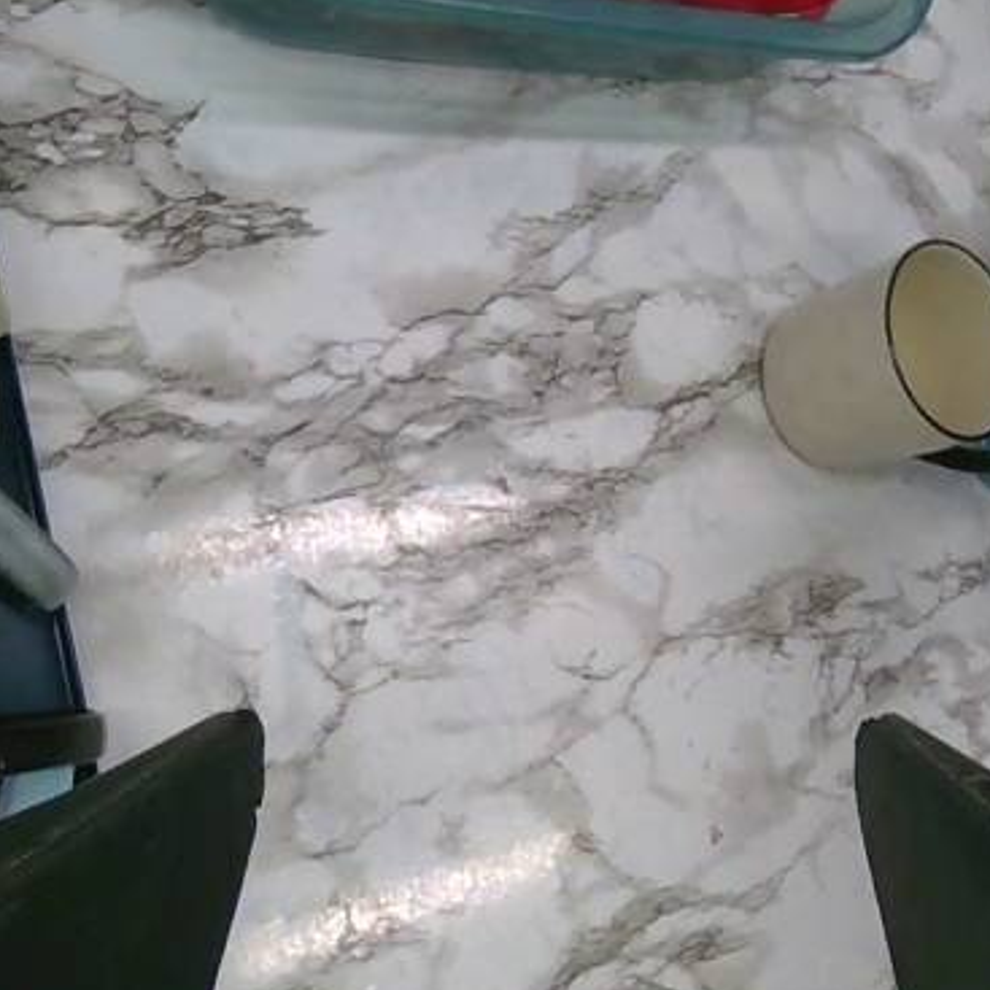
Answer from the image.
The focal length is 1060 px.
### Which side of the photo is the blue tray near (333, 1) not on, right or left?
right

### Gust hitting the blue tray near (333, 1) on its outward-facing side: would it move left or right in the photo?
right

